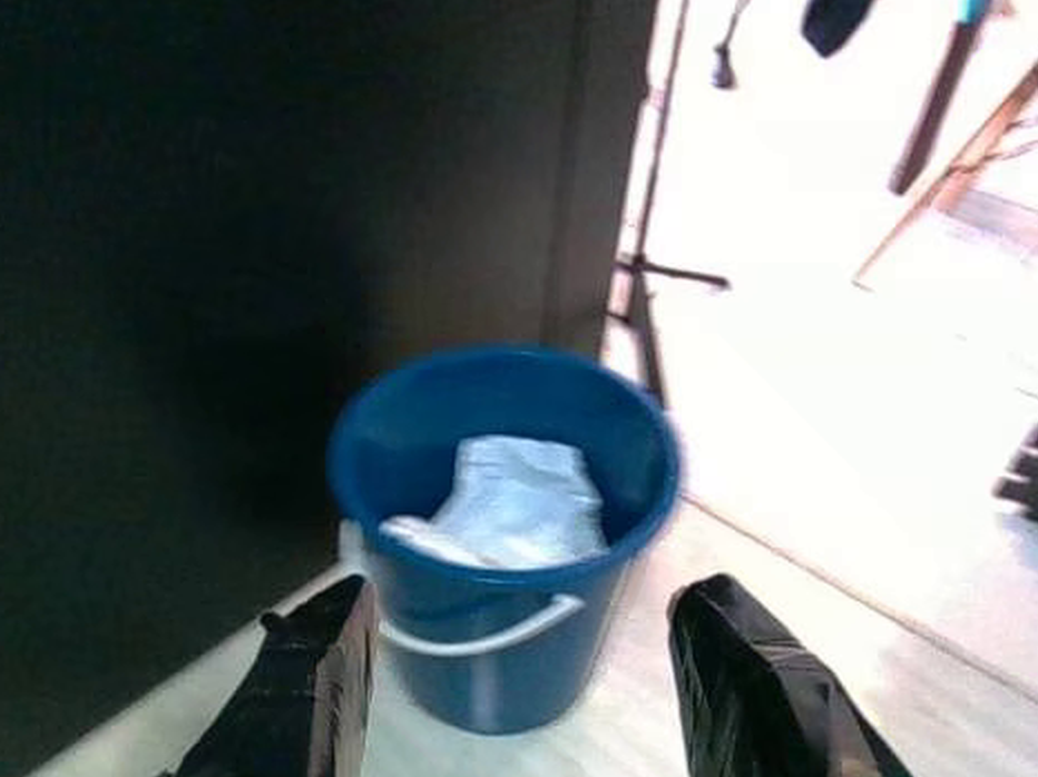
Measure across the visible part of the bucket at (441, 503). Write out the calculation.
Actual size ≈ 25.1 cm
Edges: (330, 450), (617, 589)
Size in the image = √((617 - 330)² + (589 - 450)²) = 319 px
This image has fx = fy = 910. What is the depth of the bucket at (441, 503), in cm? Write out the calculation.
Distance = focal length × actual size / size in the image = 910 × 25.1 / 319 = 71.6 cm
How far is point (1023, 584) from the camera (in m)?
0.998
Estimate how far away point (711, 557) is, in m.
1.024
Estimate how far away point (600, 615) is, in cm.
73.9
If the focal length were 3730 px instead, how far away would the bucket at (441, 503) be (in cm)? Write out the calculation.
Distance = focal length × actual size / size in the image = 3730 × 25.1 / 319 = 293.5 cm
